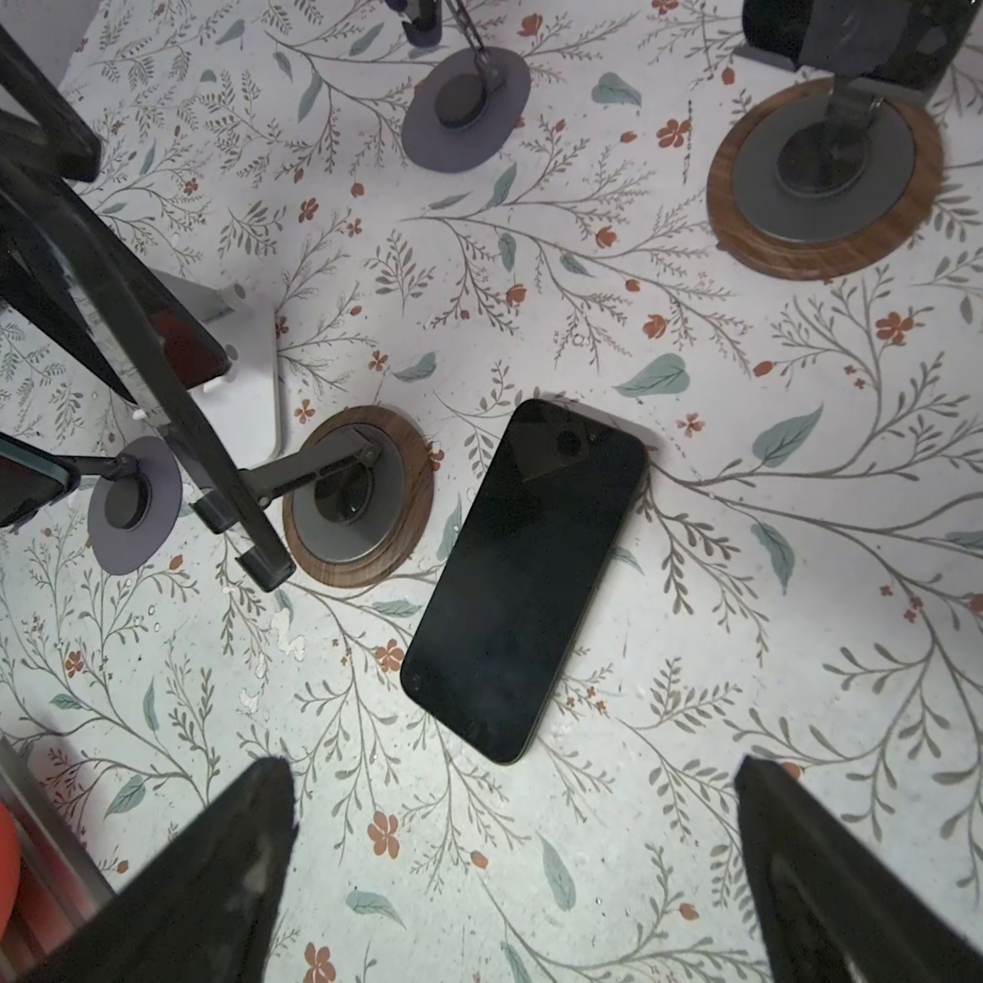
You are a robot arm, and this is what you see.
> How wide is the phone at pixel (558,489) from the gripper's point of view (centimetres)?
~6.9 cm.
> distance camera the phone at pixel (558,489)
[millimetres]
~251 mm.
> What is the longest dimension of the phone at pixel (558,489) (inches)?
~5.7 in.
